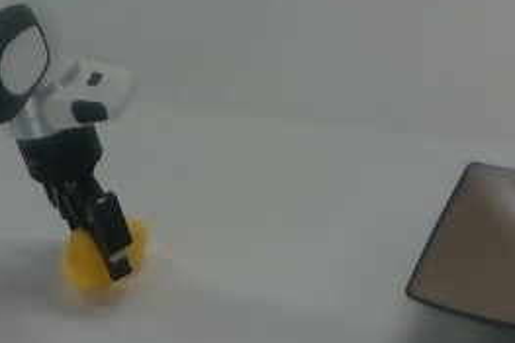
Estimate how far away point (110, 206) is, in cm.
109.5
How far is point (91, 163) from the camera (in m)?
1.109
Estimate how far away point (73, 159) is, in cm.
109.6
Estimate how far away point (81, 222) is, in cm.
112.7
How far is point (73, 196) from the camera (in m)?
1.128
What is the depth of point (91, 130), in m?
1.111
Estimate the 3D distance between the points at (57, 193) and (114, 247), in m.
0.086
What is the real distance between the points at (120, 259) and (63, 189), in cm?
8.7
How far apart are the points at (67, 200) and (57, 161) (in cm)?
5.2
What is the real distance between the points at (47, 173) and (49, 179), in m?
0.007
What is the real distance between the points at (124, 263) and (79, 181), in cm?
9.8
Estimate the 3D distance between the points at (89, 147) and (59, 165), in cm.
3.3
